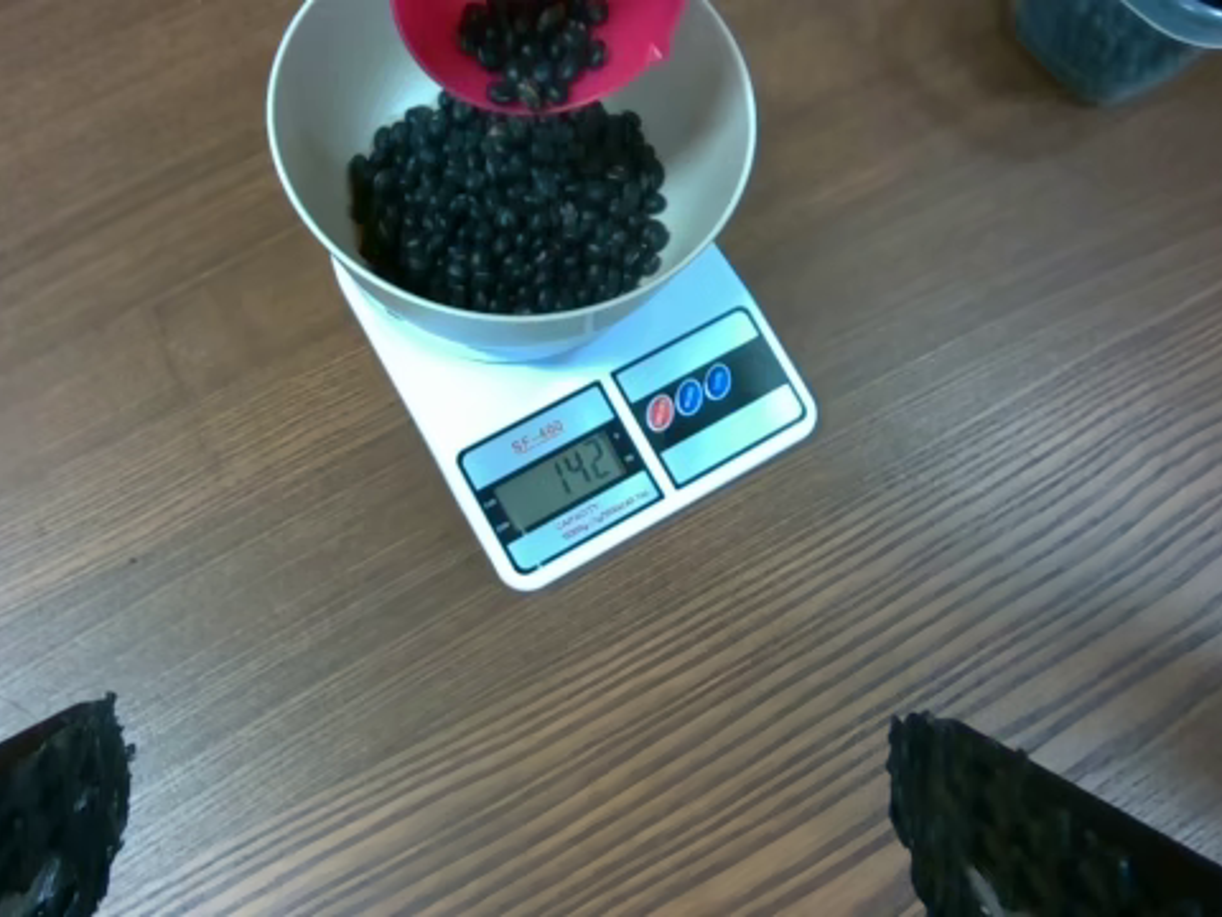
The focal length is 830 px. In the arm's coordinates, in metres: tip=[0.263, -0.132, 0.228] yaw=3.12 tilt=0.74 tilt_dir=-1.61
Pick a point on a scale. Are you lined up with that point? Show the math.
Scale: at (591, 436)
Where the gripper would land, going straight down: (513, 720)
Error right in the picture ≈ 0.030 m
Error up in the picture ≈ 0.110 m
Picture right, in the arm's axes = (cos(yaw), sin(yaw)) = (cos(3.12), sin(3.12)) = (-1.000, 0.022)
Picture up, in the arm's axes = (-sin(yaw), cos(yaw)) = (-0.022, -1.000)
Move = error right × picture right + error up × picture up = 0.030 × (-1.000, 0.022) + 0.110 × (-0.022, -1.000) = (-0.032, -0.109) m
Goal = tip + move = (0.263, -0.132) + (-0.032, -0.109) = (0.231, -0.241) m
Length of the move = √((-0.032)² + (-0.109)²) = 0.114 m
Lined up (within 0.02 m)? 0.114 ≥ 0.02, so no
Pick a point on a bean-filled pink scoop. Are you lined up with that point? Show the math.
Bean-filled pink scoop: at (523, 54)
Where the gripper would land, going straight down: (513, 720)
Error right in the picture ≈ -0.001 m
Error up in the picture ≈ 0.193 m
Picture right, in the arm's axes = (cos(yaw), sin(yaw)) = (cos(3.12), sin(3.12)) = (-1.000, 0.022)
Picture up, in the arm's axes = (-sin(yaw), cos(yaw)) = (-0.022, -1.000)
Move = error right × picture right + error up × picture up = -0.001 × (-1.000, 0.022) + 0.193 × (-0.022, -1.000) = (-0.003, -0.193) m
Goal = tip + move = (0.263, -0.132) + (-0.003, -0.193) = (0.260, -0.325) m
Length of the move = √((-0.003)² + (-0.193)²) = 0.193 m
Lined up (within 0.02 m)? 0.193 ≥ 0.02, so no
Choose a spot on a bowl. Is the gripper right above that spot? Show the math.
Bowl: at (350, 77)
Where the gripper would land, going straight down: (513, 720)
Error right in the picture ≈ -0.068 m
Error up in the picture ≈ 0.235 m
Picture right, in the arm's axes = (cos(yaw), sin(yaw)) = (cos(3.12), sin(3.12)) = (-1.000, 0.022)
Picture up, in the arm's axes = (-sin(yaw), cos(yaw)) = (-0.022, -1.000)
Move = error right × picture right + error up × picture up = -0.068 × (-1.000, 0.022) + 0.235 × (-0.022, -1.000) = (0.063, -0.236) m
Goal = tip + move = (0.263, -0.132) + (0.063, -0.236) = (0.326, -0.368) m
Length of the move = √(0.063² + (-0.236)²) = 0.244 m
Lined up (within 0.02 m)? 0.244 ≥ 0.02, so no
